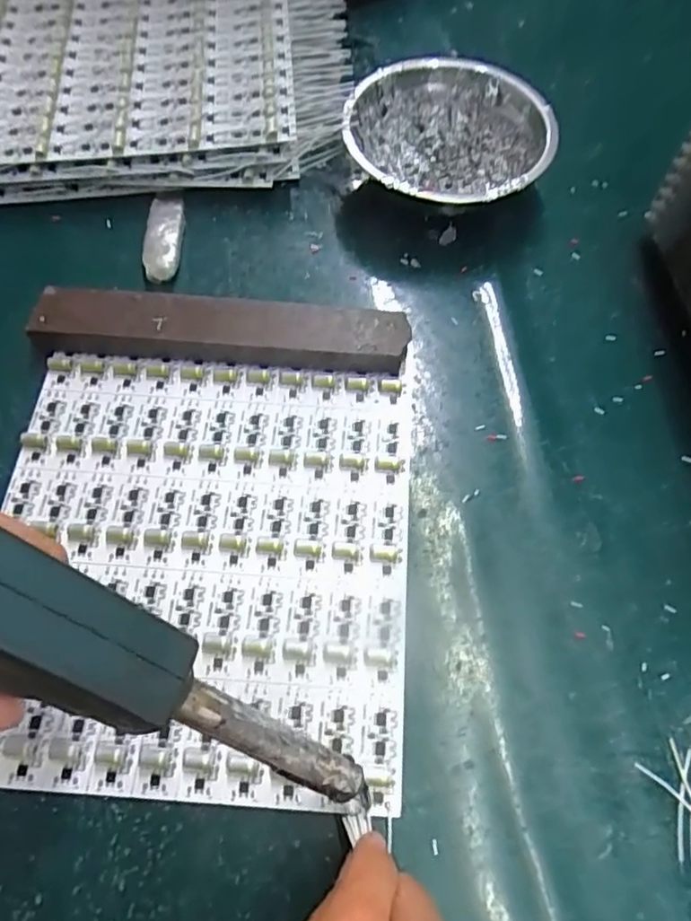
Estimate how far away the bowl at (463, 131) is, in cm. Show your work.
Opposite edges: (342, 131), (559, 131)
Actual span ≈ 13.8 cm
Span in pixels = 559 − 342 = 217 px
Focal length ≈ 590 px
Depth = focal length × actual span / span in pixels = 590 × 13.8 / 217 = 37.5 cm
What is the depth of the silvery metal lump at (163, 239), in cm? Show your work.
Opposite edges: (168, 194), (157, 284)
Actual span ≈ 5.5 cm
Span in pixels = √((168 − 157)² + (284 − 194)²) = 91 px
Depth = focal length × actual span / span in pixels = 590 × 5.5 / 91 = 35.7 cm
